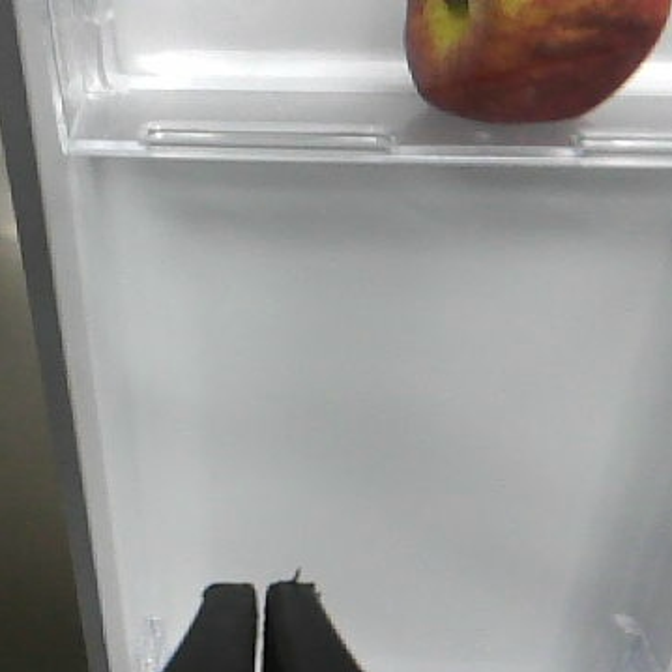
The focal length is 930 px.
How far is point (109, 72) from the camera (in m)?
0.323
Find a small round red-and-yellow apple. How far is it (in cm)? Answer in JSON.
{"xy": [487, 60], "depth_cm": 26.9}
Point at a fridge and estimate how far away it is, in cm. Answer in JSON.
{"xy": [513, 382], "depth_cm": 42.4}
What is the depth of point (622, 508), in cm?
46.3
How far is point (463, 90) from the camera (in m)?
0.281
